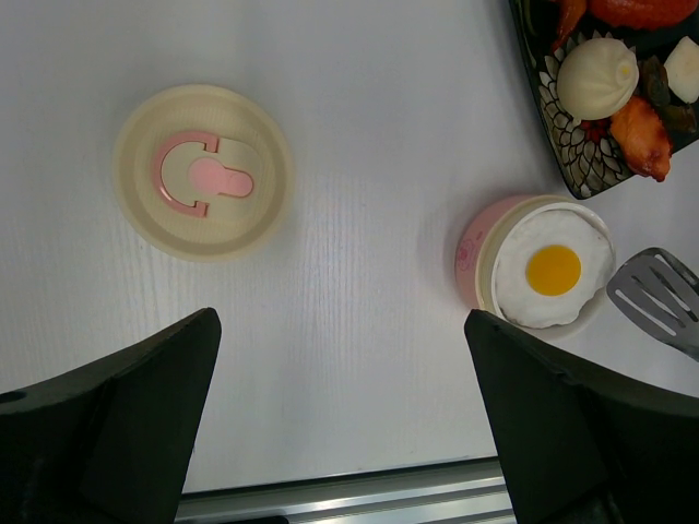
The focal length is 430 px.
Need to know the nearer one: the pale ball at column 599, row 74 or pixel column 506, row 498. the pale ball at column 599, row 74
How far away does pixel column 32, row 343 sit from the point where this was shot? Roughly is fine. 29 centimetres
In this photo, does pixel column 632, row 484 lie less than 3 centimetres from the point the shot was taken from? nope
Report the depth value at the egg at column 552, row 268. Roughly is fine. 32 centimetres
